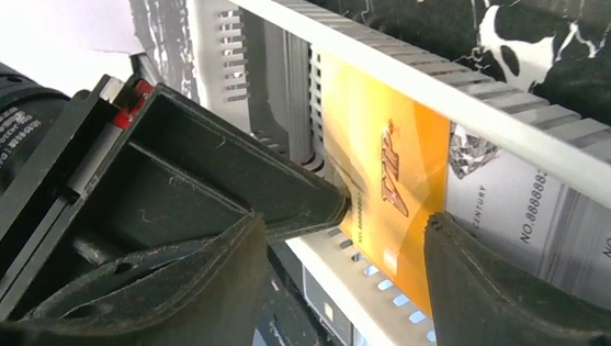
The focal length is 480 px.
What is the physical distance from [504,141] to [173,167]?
0.12 m

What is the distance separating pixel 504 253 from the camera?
12.6cm

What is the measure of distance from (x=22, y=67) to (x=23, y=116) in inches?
21.31

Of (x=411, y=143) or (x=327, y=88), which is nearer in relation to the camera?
(x=411, y=143)

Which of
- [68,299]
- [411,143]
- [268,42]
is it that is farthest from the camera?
[268,42]

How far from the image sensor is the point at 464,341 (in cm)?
9.6

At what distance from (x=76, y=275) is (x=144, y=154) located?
49 millimetres

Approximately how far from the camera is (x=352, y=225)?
0.658 feet

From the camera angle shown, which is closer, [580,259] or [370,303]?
[580,259]

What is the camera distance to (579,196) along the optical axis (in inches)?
4.06

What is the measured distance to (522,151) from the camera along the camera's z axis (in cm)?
8.9

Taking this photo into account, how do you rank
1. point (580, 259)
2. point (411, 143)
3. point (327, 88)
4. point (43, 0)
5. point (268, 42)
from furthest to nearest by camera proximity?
1. point (43, 0)
2. point (268, 42)
3. point (327, 88)
4. point (411, 143)
5. point (580, 259)

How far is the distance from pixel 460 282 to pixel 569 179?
32 mm

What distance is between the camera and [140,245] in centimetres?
18.0

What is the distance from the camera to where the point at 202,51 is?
0.27 metres

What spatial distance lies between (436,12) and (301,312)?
0.946 feet

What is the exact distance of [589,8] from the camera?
10.9 cm

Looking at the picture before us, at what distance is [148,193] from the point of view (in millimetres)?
184

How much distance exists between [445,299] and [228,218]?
0.297ft

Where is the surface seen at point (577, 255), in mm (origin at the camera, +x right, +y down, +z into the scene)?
(67, 20, 112)

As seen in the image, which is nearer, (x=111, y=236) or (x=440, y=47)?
(x=440, y=47)

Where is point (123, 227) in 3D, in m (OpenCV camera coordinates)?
(-0.066, 0.020, 0.183)

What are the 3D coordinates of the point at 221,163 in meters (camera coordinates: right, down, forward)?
(-0.031, -0.004, 0.184)
